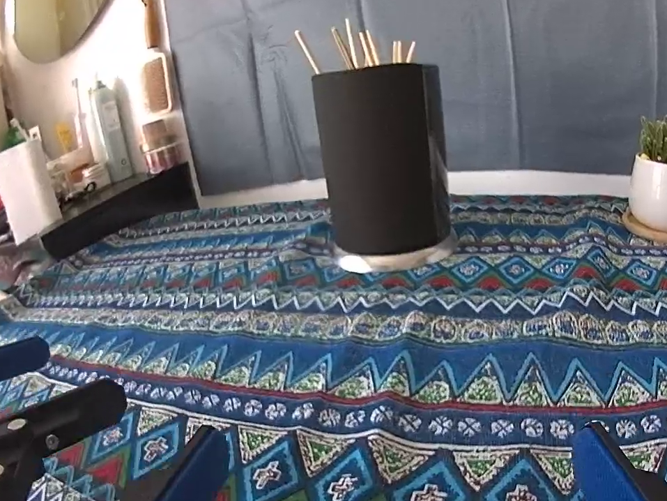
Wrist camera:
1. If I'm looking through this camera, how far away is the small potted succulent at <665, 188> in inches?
~13.1in.
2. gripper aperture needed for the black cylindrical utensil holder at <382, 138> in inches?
~4.0in.
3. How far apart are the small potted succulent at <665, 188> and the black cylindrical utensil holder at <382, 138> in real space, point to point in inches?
~10.4in.
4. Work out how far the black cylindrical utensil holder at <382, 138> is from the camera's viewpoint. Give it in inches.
~12.1in.
